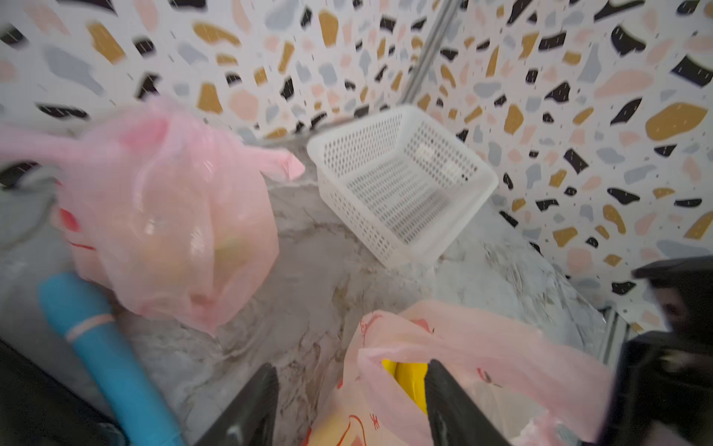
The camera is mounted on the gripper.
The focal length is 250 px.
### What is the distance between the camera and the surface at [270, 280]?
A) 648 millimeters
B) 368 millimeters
B) 368 millimeters

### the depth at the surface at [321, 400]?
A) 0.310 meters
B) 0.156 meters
A) 0.310 meters

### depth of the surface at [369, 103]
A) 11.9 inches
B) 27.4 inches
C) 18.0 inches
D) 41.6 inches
B) 27.4 inches

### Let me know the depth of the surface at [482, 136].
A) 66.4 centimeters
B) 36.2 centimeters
A) 66.4 centimeters

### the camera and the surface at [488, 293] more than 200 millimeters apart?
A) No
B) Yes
B) Yes

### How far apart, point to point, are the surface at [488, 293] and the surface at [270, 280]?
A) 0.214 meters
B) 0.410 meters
B) 0.410 meters

